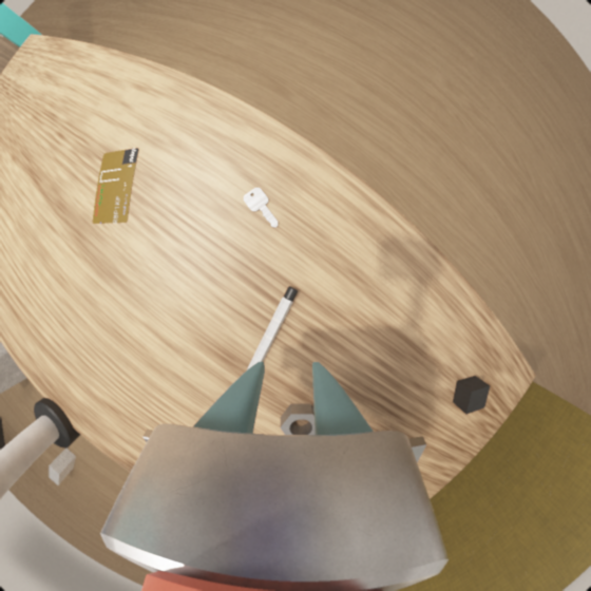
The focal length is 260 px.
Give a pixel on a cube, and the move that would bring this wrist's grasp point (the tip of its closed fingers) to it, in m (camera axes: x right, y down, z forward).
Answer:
[471, 394], offset (0.214, 0.070, 0.076)

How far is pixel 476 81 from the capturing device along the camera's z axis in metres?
0.762

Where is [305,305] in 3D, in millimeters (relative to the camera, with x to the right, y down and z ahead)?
(10, 10, 249)

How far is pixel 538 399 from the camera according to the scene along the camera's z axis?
1.040 feet

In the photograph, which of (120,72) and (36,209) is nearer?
(120,72)

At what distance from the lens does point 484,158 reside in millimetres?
832

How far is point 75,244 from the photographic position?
225 millimetres

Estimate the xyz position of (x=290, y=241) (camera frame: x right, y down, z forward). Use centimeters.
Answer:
(-0.4, -5.1, 24.0)

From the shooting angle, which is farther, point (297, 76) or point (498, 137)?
point (498, 137)

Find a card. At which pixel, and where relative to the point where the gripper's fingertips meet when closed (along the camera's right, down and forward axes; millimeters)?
(115,186), offset (-194, -168, 53)

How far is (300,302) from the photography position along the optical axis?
249 millimetres

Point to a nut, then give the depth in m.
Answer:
(297,414), 0.245 m

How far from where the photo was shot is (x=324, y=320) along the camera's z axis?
0.253 metres

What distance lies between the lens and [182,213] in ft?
0.753

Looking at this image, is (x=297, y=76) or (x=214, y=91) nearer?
(x=214, y=91)

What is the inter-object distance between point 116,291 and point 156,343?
0.074 metres

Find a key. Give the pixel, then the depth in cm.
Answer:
[260,205], 23.0 cm

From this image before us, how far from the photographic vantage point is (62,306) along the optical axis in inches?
9.25

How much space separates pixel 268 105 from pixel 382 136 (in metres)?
0.443

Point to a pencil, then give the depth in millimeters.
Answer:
(274, 325), 241 millimeters

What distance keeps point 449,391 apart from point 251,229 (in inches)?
12.02

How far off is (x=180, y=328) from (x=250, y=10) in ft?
4.790
